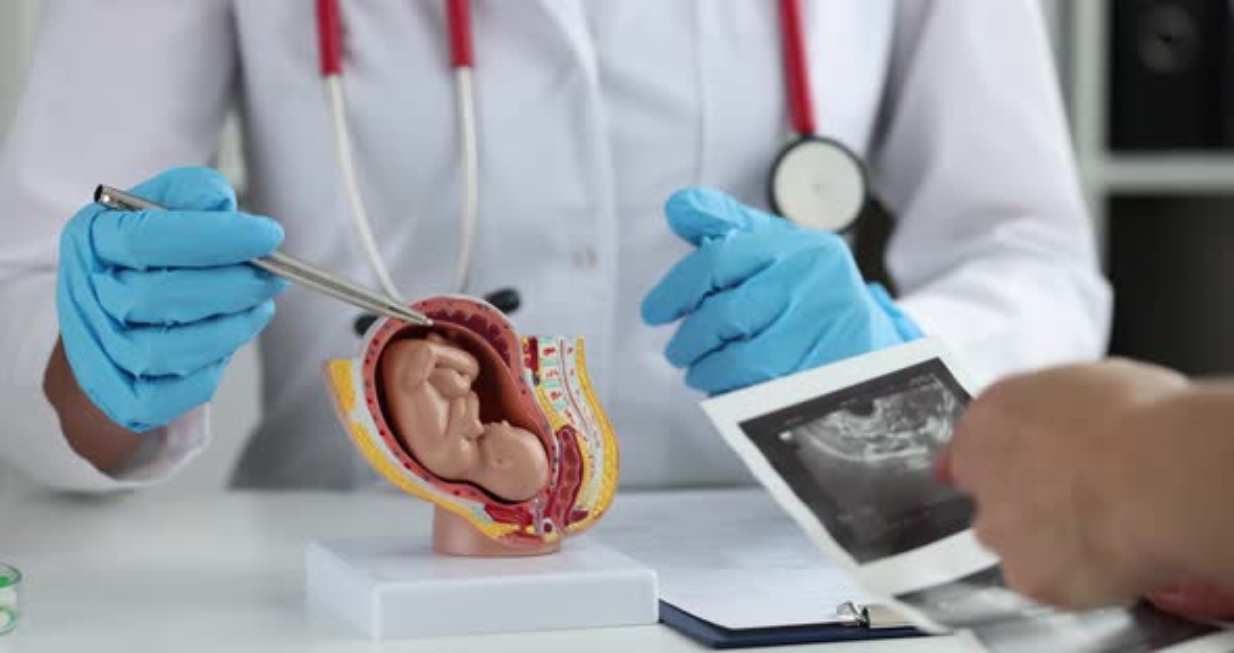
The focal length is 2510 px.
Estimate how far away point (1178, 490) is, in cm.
68.9
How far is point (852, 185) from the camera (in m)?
1.159
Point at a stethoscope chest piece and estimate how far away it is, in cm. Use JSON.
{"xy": [818, 185], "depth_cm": 116.3}
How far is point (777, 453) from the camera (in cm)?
84.6
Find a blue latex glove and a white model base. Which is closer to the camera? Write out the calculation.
Blue latex glove: at (764, 296), depth ≈ 102.1 cm
White model base: at (473, 589), depth ≈ 83.8 cm
Compare the depths: 83.8 < 102.1
Closer to the camera: white model base
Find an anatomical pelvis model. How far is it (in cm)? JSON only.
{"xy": [482, 428], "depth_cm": 90.6}
